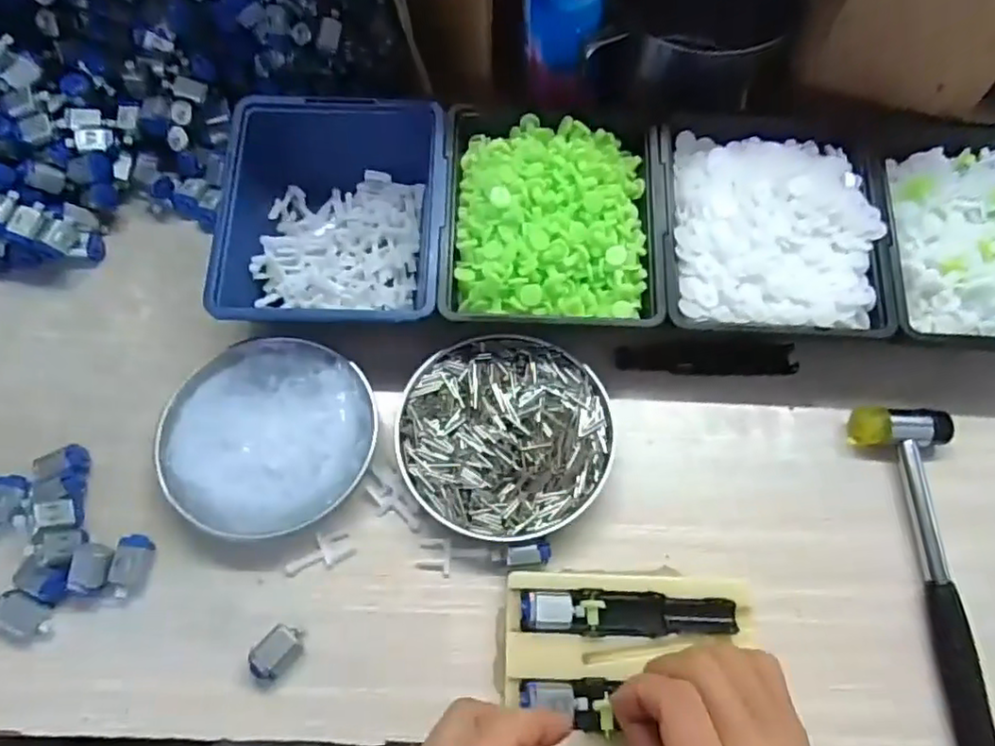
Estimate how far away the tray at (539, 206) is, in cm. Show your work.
Opposite edges: (446, 208), (664, 208)
Physical size ≈ 14.7 cm
Size in pixels = 664 − 446 = 218 px
Focal length ≈ 650 px
Distance = focal length × physical size ÷ size in pixels = 650 × 14.7 ÷ 218 = 43.8 cm
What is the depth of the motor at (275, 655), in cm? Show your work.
Opposite edges: (252, 674), (298, 629)
Physical size ≈ 3.6 cm
Size in pixels = √((298 − 252)² + (674 − 629)²) = 64 px
Distance = focal length × physical size ÷ size in pixels = 650 × 3.6 ÷ 64 = 36.6 cm
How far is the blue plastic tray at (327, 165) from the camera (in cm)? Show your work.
Opposite edges: (219, 208), (445, 208)
Physical size ≈ 15.8 cm
Size in pixels = 445 − 219 = 226 px
Distance = focal length × physical size ÷ size in pixels = 650 × 15.8 ÷ 226 = 45.4 cm
